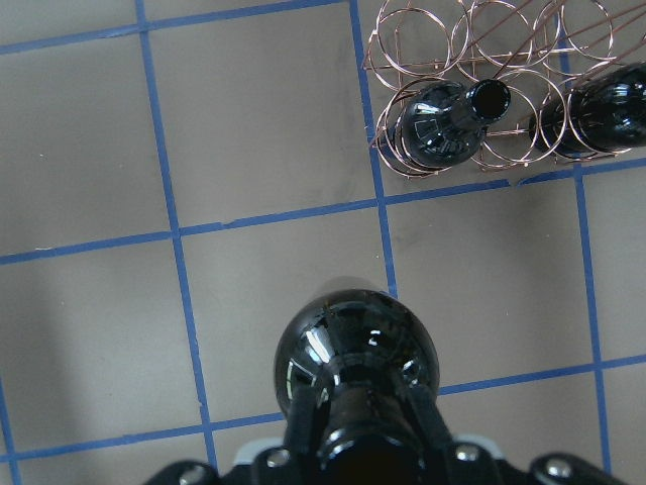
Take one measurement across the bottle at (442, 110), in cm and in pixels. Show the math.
Actual span ≈ 6.3 cm
Edge pixels: (420, 93), (481, 140)
Apparent span = sqrt((481 - 420)^2 + (140 - 93)^2) = 77 px
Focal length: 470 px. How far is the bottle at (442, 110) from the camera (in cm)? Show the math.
Depth = focal length * actual span / apparent span = 470 * 6.3 / 77 = 38.5 cm
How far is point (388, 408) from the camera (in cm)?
13.3
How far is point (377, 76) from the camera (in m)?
0.524
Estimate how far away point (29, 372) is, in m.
0.556
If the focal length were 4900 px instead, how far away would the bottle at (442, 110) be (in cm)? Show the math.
Depth = focal length * actual span / apparent span = 4900 * 6.3 / 77 = 400.9 cm
